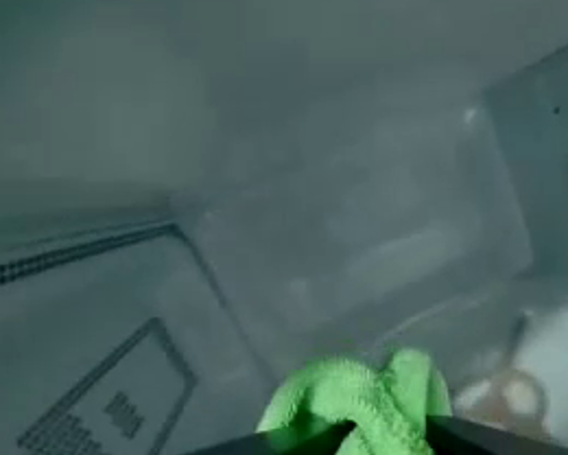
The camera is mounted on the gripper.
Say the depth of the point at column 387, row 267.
273 mm, roughly.

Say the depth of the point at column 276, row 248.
274 mm, roughly.

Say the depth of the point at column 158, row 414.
169 mm, roughly.

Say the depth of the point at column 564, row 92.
156 mm, roughly.

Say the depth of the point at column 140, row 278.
205 mm, roughly.

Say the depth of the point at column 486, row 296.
244 mm, roughly.

